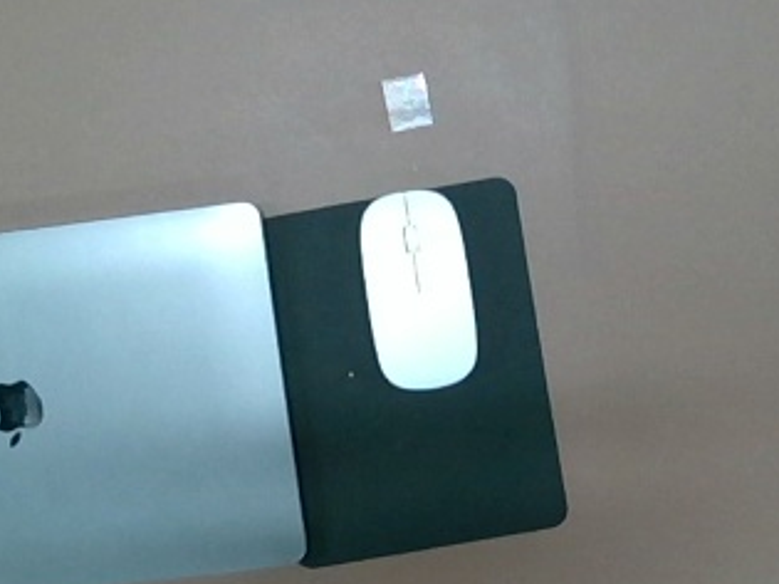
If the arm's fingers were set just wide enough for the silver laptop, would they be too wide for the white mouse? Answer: yes
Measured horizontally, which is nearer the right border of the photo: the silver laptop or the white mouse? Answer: the white mouse
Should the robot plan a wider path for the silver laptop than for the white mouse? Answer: yes
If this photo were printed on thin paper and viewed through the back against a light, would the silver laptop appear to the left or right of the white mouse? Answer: right
